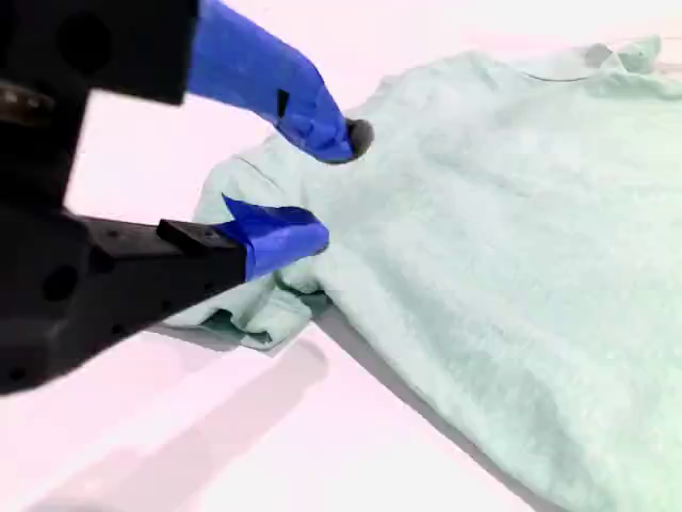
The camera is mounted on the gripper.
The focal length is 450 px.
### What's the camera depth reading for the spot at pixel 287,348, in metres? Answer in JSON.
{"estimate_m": 0.140}

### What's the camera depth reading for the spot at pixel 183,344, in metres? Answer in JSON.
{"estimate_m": 0.144}

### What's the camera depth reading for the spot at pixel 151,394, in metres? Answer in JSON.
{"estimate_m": 0.131}

